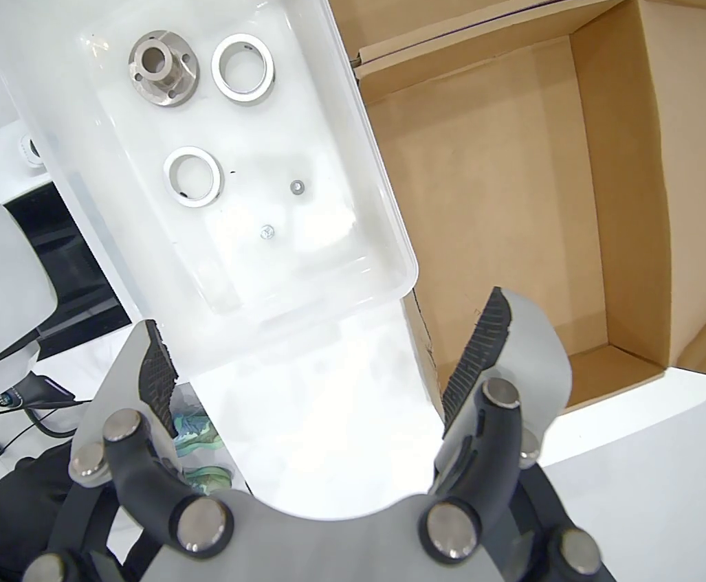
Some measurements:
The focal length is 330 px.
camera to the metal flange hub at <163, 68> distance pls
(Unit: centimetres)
23.9 cm
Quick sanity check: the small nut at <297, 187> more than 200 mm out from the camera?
yes
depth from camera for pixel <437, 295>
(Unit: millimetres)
331 mm
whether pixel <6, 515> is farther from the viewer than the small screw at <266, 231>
yes
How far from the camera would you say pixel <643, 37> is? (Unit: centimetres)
23.1 cm
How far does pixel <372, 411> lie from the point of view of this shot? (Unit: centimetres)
36.2 cm
